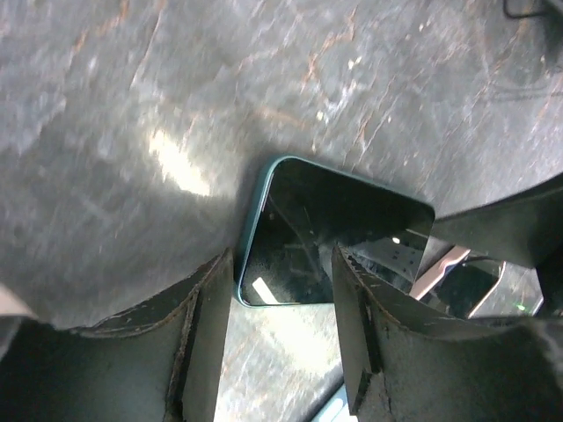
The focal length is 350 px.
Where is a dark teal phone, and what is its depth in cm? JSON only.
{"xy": [310, 207], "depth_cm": 16.5}
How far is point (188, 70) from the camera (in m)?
0.12
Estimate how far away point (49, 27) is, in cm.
9.9
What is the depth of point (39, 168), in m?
0.10
